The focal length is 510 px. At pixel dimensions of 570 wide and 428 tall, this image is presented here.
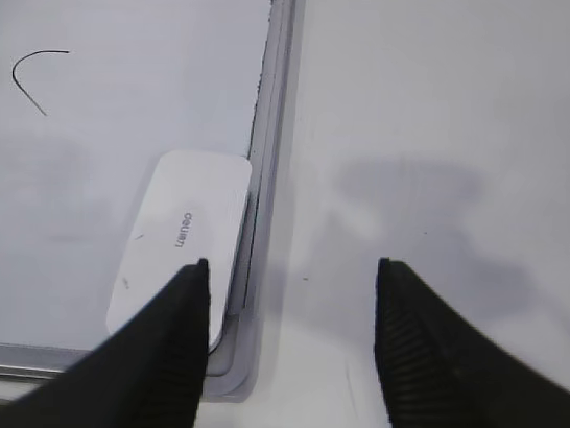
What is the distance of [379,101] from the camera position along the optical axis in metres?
0.408

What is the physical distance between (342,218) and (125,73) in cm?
21.2

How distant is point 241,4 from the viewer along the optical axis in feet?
1.513

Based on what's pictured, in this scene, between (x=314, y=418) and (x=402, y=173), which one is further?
(x=402, y=173)

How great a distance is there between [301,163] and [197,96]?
0.328 feet

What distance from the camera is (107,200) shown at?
34.6cm

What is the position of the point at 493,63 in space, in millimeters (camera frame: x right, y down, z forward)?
(178, -129, 432)

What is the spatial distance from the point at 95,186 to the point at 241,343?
0.153 meters

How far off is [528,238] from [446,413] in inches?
11.84

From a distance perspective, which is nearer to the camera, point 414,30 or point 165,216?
point 165,216

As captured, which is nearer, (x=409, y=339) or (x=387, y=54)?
(x=409, y=339)

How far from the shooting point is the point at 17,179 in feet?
1.161

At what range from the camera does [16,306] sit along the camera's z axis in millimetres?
305

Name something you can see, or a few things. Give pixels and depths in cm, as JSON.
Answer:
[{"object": "eraser", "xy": [181, 243], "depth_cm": 29.1}, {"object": "bare table", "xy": [460, 92], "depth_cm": 41.4}]

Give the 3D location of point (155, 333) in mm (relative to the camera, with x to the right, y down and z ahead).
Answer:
(-22, 20, 88)

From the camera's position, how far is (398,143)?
0.386 metres

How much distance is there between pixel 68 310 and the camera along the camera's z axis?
11.98 inches

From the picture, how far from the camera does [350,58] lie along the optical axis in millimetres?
432
